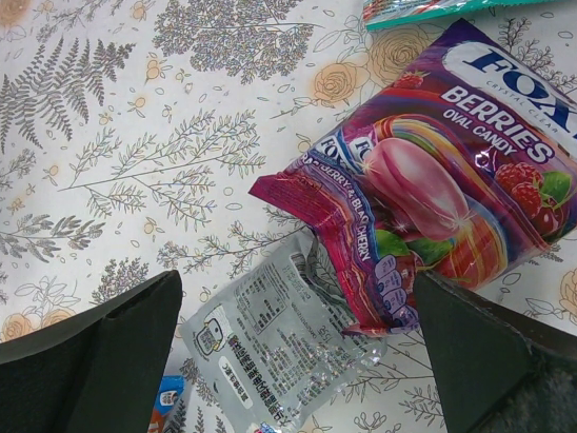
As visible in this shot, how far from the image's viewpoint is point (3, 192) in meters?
0.336

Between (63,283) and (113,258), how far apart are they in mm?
45

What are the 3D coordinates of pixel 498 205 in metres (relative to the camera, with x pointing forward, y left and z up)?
(0.156, -0.081, 0.004)

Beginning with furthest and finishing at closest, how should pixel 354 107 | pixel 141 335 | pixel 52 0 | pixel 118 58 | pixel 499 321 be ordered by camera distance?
1. pixel 52 0
2. pixel 118 58
3. pixel 354 107
4. pixel 141 335
5. pixel 499 321

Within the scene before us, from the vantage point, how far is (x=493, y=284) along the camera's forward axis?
0.197 metres

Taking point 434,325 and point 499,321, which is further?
point 434,325

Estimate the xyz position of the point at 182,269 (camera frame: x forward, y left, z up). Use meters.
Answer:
(0.261, 0.067, -0.033)

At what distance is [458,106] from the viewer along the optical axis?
0.177 m

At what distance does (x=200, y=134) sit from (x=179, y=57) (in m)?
0.068

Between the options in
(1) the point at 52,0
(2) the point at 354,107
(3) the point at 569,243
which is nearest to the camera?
(3) the point at 569,243

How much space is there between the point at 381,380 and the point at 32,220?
0.280 meters

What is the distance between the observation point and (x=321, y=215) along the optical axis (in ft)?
0.720

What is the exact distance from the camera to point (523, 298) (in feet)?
0.627

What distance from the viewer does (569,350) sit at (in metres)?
0.073

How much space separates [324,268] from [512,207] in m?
0.094

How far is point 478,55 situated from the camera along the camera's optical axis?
195mm

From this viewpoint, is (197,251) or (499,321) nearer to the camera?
(499,321)

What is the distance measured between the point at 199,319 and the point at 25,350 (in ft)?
0.560

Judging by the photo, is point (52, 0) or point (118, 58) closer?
point (118, 58)

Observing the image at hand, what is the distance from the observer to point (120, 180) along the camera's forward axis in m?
0.296

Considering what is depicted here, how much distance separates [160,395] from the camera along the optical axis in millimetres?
220

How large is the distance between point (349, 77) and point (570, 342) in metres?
0.205

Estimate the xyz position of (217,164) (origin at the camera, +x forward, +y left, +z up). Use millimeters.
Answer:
(270, 46, 33)
